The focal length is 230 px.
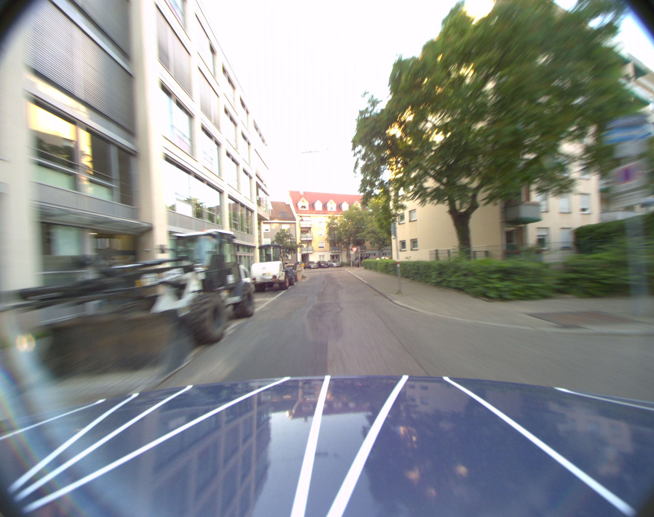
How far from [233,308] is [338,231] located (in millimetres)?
42879

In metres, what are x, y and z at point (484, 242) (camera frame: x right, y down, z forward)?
(10.66, -1.28, 15.67)

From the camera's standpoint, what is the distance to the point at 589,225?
17.1 m

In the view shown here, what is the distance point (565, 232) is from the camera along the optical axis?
690 inches

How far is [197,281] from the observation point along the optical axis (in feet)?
16.9

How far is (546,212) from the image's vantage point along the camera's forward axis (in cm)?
1643

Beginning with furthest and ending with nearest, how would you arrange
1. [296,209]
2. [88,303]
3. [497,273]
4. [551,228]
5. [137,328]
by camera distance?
[296,209]
[551,228]
[497,273]
[137,328]
[88,303]

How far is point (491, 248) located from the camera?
50.2ft

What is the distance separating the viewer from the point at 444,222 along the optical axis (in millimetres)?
18505

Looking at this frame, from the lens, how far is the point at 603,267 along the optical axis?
6903 millimetres

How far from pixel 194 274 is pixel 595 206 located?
29076mm

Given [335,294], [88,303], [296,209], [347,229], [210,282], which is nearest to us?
[88,303]

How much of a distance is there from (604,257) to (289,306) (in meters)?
10.7

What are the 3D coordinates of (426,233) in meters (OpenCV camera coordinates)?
(8.72, -2.41, 20.35)

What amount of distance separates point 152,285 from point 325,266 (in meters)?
41.8

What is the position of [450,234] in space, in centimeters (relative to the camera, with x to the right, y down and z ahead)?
(964, -210, 1811)

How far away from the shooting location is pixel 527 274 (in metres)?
6.93

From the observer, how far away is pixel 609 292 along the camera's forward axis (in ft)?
22.9

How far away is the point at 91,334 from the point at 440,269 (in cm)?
1071

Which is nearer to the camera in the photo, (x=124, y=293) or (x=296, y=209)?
(x=124, y=293)

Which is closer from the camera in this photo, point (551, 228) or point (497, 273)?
point (497, 273)

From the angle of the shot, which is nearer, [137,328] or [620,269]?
[137,328]

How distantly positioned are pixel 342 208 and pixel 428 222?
119ft
